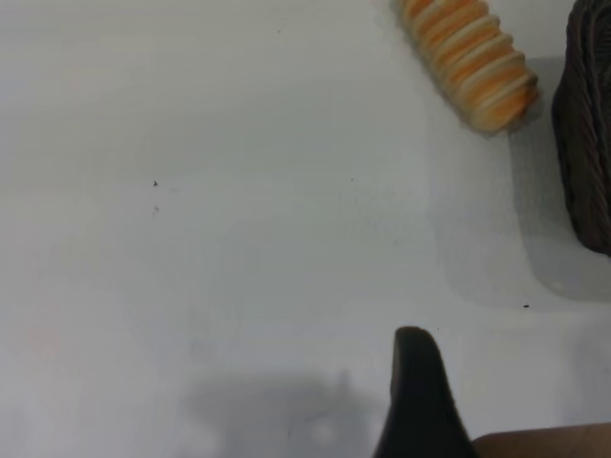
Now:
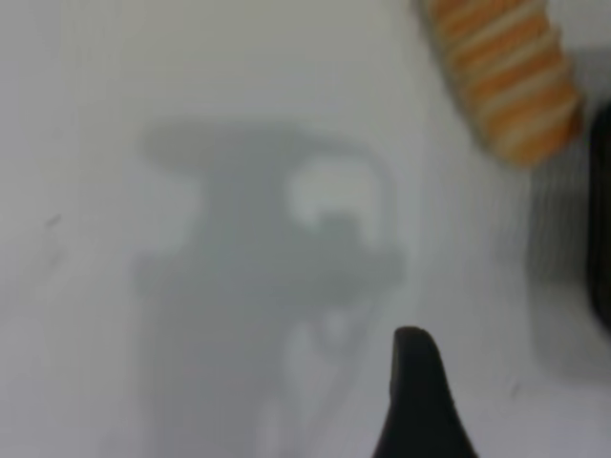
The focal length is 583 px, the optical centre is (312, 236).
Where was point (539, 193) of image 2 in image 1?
[519, 157]
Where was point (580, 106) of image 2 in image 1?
[534, 81]
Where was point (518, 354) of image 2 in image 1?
[525, 282]
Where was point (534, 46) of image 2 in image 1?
[490, 42]
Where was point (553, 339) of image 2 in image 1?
[552, 269]
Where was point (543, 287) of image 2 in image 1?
[536, 228]
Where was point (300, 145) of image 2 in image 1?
[332, 133]
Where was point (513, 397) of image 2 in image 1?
[526, 319]
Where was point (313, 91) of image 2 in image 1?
[339, 97]
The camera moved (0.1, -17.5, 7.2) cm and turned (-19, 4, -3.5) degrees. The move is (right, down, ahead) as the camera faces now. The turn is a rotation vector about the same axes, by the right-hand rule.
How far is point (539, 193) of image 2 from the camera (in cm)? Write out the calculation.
Match in image 1: (519, 157)
Lens distortion: small
With the camera's turn undone = (519, 157) rotated by (19, -4, 3.5) degrees = (504, -39)
Shift in y = -39 - 193 = -232 px
Pixels from centre = -39 - 236 = -275 px
Depth = (focal length × move down - pixels from centre × move ahead) / shift = (583 × (-17.5) - (-275) × 7.2) / (-232) = (-10202.5 - (-1980)) / (-232) = -8222.5 / (-232) = 35.4 cm
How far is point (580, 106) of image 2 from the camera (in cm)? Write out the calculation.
Match in image 1: (534, 81)
Lens distortion: small
With the camera's turn undone = (534, 81) rotated by (19, -4, 3.5) degrees = (535, -132)
Shift in y = -132 - 106 = -238 px
Pixels from centre = -132 - 236 = -368 px
Depth = (focal length × move down - pixels from centre × move ahead) / shift = (583 × (-17.5) - (-368) × 7.2) / (-238) = (-10202.5 - (-2649.6)) / (-238) = -7552.9 / (-238) = 31.7 cm
